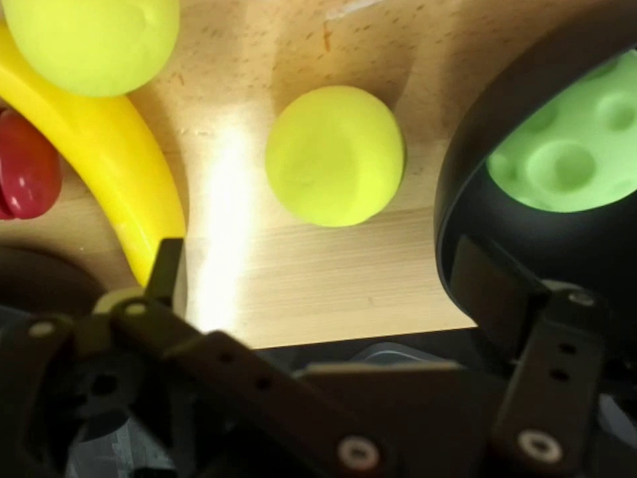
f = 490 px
From the image, the width of the yellow ball at [335, 147] is estimated at 54 millimetres.
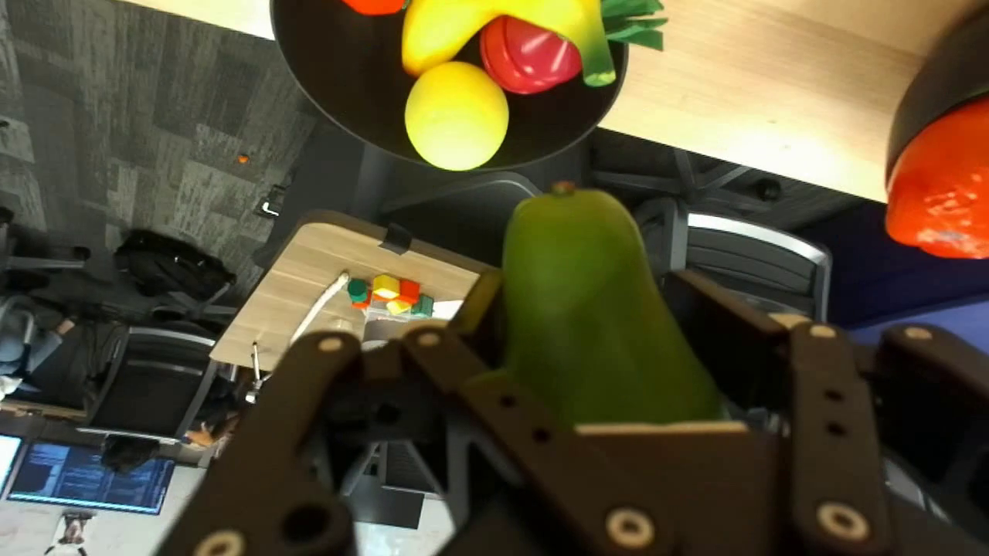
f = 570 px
From the image, the width of the pale yellow lemon-like fruit is estimated at 57 millimetres.
